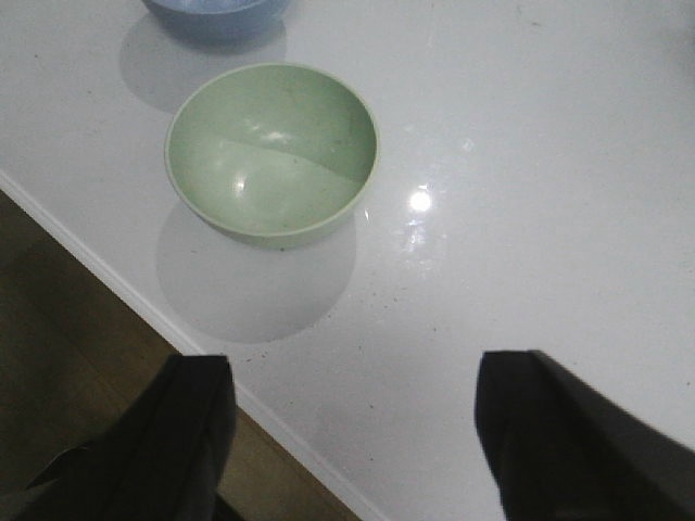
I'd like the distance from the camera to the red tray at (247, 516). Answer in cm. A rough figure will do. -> I can't spot any red tray.
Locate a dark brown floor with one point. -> (65, 347)
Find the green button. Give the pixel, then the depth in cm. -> This photo doesn't show any green button.
